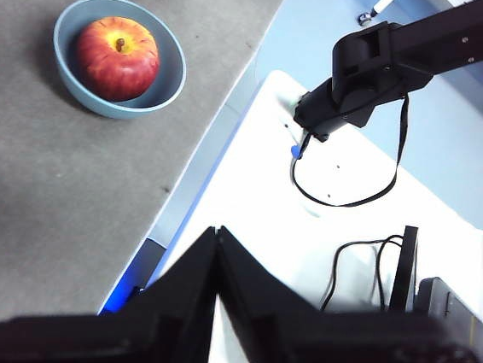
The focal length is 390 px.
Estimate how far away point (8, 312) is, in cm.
29.1
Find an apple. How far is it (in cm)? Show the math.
Position in the image: (118, 53)
Edges: (80, 68), (156, 47)
Apparent size = √((156 − 80)² + (68 − 47)²) = 79 px
Real size ≈ 7.0 cm
Distance from the camera = focal length × real size ÷ apparent size = 390 × 7.0 ÷ 79 = 34.6 cm
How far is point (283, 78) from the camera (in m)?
0.531
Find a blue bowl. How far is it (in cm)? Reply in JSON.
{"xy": [89, 9], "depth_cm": 36.3}
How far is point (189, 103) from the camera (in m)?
0.442
